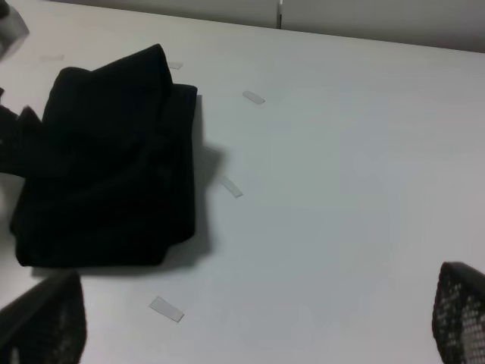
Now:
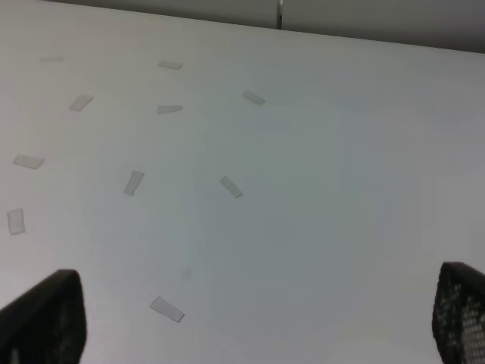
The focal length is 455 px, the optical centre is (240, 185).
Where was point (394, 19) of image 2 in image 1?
[395, 19]
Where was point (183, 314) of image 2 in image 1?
[182, 314]
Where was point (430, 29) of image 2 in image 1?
[430, 29]
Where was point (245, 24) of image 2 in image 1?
[246, 24]
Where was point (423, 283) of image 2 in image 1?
[424, 284]
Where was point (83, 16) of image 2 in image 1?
[84, 15]
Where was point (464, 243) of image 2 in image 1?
[464, 244]
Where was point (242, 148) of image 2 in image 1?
[243, 148]
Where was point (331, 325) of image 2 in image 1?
[331, 326]
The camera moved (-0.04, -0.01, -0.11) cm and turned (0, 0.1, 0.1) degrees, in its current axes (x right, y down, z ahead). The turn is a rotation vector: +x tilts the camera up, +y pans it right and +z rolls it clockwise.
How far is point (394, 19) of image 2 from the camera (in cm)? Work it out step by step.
Match in image 1: (395, 19)
Lens distortion: small
Without the rotation = (395, 19) rotated by (0, -0.1, -0.1) degrees = (394, 19)
Disparity in x = 394 - 394 = 0 px, too small to triangulate
Estimated depth ≈ 62.4 cm
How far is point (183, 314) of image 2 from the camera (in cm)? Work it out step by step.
Match in image 1: (182, 314)
Lens distortion: small
Without the rotation = (182, 314) rotated by (0, -0.1, -0.1) degrees = (181, 314)
Disparity in x = 181 - 183 = -2 px, too small to triangulate
Estimated depth ≈ 36.4 cm
